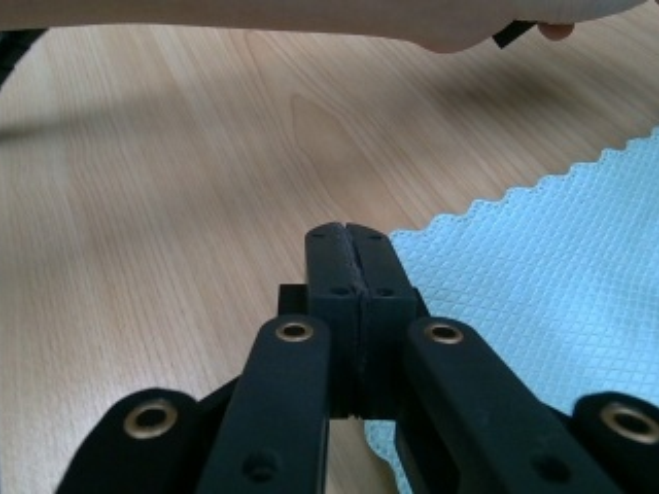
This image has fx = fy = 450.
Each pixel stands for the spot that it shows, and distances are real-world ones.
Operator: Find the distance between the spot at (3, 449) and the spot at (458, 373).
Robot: roughly 13.0cm
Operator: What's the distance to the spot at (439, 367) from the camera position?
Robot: roughly 6.5cm
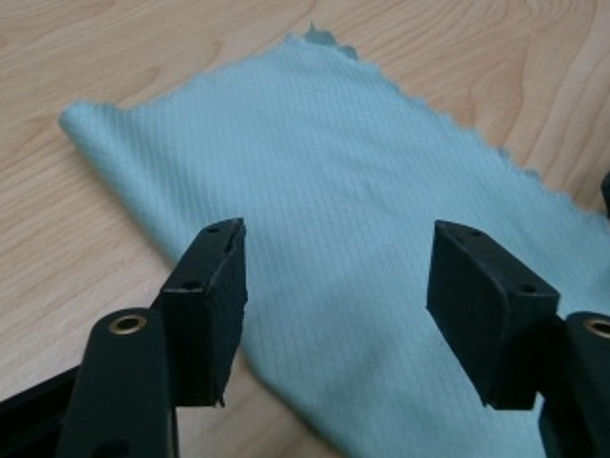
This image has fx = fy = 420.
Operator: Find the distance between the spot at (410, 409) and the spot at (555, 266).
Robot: roughly 7.4cm
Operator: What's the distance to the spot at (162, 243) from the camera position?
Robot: roughly 13.4cm
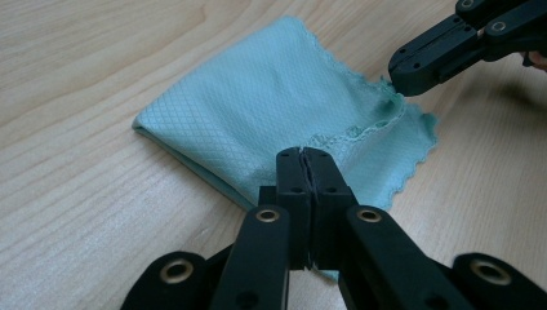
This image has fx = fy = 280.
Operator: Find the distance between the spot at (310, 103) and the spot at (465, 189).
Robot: roughly 10.4cm
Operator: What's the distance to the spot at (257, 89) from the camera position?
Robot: roughly 15.3cm
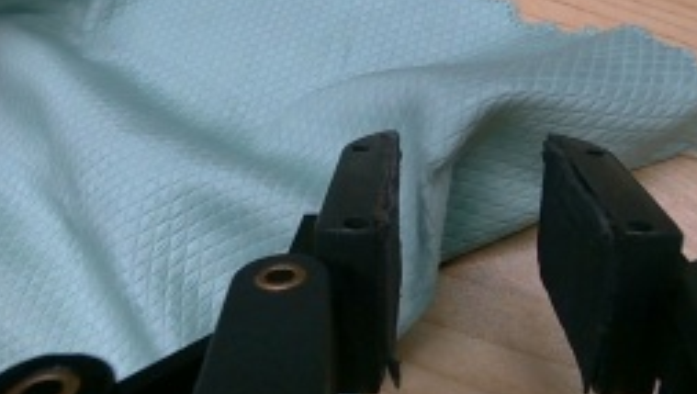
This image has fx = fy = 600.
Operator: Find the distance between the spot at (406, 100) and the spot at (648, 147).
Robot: roughly 5.1cm
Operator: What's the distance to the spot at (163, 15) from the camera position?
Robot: roughly 18.9cm
